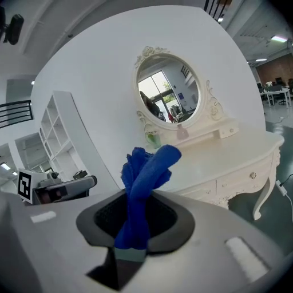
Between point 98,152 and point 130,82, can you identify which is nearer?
point 130,82

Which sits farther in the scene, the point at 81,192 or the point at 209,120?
the point at 209,120

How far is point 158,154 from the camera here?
0.326ft

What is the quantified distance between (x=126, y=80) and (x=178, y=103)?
1.510 ft

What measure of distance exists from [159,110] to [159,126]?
5.05 inches

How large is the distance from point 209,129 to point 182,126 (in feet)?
0.61

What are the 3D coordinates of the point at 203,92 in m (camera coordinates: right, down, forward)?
(0.412, -0.376, 0.501)

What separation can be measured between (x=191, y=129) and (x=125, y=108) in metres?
0.56

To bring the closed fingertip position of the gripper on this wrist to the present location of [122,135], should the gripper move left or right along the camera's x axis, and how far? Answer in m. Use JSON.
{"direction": "left", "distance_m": 0.211}

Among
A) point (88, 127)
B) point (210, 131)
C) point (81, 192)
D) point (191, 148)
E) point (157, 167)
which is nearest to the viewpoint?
point (157, 167)

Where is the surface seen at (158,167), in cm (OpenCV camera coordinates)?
(1.3, 2.3, 9.2)

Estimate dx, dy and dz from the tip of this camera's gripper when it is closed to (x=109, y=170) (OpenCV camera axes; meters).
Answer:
(-0.443, 0.252, 0.898)

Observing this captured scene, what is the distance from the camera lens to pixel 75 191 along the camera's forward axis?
4.96 inches

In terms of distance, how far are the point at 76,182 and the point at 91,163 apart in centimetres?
82.8

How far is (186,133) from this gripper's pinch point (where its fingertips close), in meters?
0.57

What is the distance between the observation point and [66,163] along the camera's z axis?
101.8 centimetres

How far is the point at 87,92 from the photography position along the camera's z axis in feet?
2.30

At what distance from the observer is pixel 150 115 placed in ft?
2.05

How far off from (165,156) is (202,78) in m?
0.72

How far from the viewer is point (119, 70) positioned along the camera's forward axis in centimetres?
57.0

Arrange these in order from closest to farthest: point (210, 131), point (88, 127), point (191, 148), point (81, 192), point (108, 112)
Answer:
point (81, 192) → point (210, 131) → point (191, 148) → point (108, 112) → point (88, 127)

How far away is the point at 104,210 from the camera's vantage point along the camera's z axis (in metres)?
0.06

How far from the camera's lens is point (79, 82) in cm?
67.0

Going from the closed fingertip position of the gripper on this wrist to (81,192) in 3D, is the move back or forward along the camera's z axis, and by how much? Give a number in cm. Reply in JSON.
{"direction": "forward", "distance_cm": 3.1}

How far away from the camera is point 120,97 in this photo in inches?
26.02

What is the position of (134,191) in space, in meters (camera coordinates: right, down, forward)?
(-0.012, 0.050, 0.087)

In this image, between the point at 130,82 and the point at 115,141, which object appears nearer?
the point at 130,82
